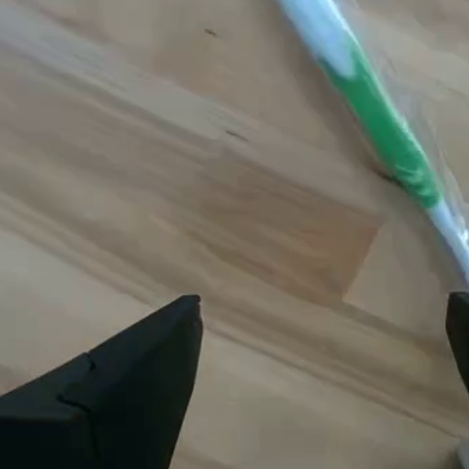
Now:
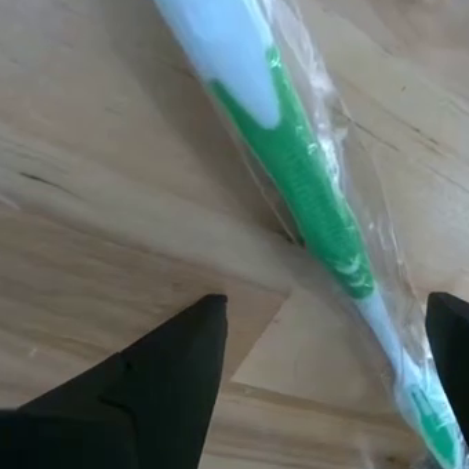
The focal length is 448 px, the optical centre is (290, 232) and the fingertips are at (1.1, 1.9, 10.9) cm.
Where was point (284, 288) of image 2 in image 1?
[381, 216]
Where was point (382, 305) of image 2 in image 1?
[449, 213]
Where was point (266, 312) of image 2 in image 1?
[368, 236]
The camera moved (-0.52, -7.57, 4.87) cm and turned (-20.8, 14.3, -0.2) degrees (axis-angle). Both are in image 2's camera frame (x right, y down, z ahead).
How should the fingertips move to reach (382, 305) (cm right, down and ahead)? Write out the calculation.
Match in image 1: (449, 213)
Lens distortion: small
Without the rotation = (449, 213) rotated by (20.8, -14.3, 0.2) degrees = (338, 46)
Shift in y = 46 - 305 = -259 px
Pixels from centre = 46 - 232 = -186 px
Depth = (focal length * move down - pixels from centre * move ahead) / shift = (448 * (-7.57) - (-186) * 4.87) / (-259) = (-3391.36 - (-905.82)) / (-259) = -2485.54 / (-259) = 9.6 cm
Right of the camera = (x - centre x) * depth / focal length = (382 - 290) * 9.6 / 448 = 2.0 cm
Down from the camera = (y - centre y) * depth / focal length = (305 - 232) * 9.6 / 448 = 1.6 cm
Offset = (right, down, depth) - fingertips = (2.0, 1.6, 9.6) - (1.1, 1.9, 10.9) = (0.9, -0.3, -1.3) cm
If I closed now, would that point be between the fingertips? yes
